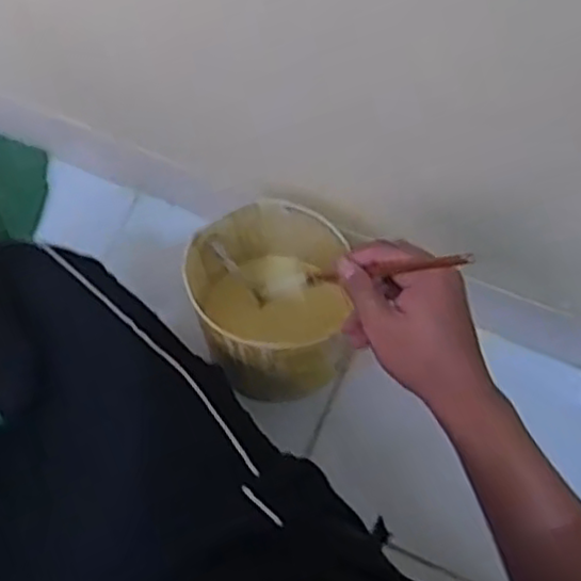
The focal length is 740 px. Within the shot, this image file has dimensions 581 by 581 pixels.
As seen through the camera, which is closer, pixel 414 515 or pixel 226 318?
pixel 226 318

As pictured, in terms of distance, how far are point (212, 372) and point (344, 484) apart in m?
0.305

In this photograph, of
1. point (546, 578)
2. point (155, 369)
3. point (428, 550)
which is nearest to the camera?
point (546, 578)

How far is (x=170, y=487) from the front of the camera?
543 millimetres

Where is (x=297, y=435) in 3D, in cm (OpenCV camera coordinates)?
(0.6, 14.4, 73.4)

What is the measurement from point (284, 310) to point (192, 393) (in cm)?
18.7

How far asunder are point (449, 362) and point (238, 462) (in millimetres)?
184

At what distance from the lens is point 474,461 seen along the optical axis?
0.495 metres

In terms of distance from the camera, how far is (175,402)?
583 millimetres

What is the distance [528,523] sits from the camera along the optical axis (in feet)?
1.585

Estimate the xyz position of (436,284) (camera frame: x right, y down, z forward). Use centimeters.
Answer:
(9.6, -0.4, 49.5)

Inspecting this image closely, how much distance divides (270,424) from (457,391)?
27.2cm

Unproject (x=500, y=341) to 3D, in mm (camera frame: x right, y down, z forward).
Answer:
(210, 52, 757)

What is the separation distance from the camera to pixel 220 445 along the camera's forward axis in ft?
1.874

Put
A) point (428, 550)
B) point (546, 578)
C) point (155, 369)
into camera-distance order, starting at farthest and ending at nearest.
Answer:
point (428, 550), point (155, 369), point (546, 578)

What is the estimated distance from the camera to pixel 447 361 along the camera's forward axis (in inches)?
19.50

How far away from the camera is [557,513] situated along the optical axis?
0.478m

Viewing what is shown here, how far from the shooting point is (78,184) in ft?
2.831

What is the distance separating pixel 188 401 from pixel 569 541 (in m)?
0.287

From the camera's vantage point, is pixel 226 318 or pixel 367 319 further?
pixel 226 318

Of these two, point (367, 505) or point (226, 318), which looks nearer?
point (226, 318)

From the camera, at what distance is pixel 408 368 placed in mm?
500

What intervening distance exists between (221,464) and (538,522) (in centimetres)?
22.5
